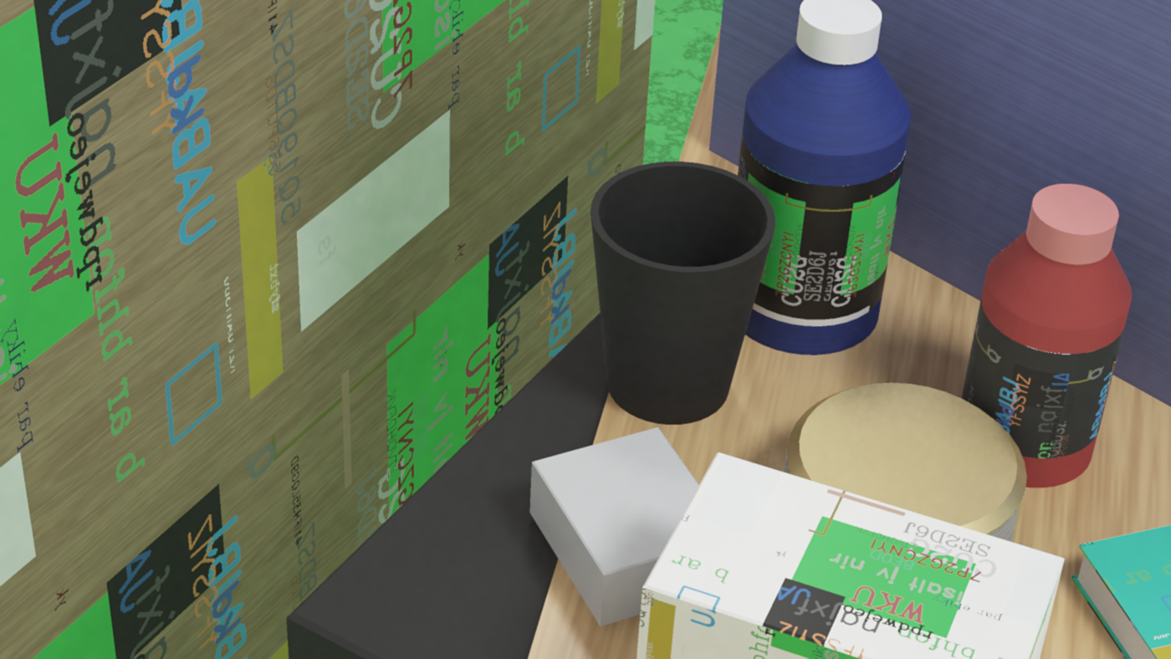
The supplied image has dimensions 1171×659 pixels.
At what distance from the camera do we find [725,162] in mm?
1009

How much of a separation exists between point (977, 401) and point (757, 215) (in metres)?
0.106

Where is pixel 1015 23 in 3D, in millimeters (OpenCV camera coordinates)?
(161, -115, 863)

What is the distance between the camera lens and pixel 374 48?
52.50 inches

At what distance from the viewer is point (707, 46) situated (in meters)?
2.453

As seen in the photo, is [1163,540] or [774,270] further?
[774,270]

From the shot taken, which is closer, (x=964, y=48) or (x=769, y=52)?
(x=964, y=48)

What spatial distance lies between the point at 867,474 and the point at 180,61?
1.686 feet

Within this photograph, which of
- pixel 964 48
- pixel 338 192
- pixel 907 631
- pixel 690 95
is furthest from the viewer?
pixel 690 95

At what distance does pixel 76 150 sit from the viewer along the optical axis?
1128 millimetres

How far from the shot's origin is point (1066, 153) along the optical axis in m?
0.874

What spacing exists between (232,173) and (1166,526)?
2.003 ft

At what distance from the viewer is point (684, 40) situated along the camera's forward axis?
8.070ft

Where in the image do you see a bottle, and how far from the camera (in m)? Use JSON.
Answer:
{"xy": [825, 180], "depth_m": 0.855}

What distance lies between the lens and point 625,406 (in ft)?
2.877

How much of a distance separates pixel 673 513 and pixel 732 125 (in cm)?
25.2

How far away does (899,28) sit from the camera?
90.5cm

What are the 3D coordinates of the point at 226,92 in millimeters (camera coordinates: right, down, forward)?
(-190, -126, 1220)
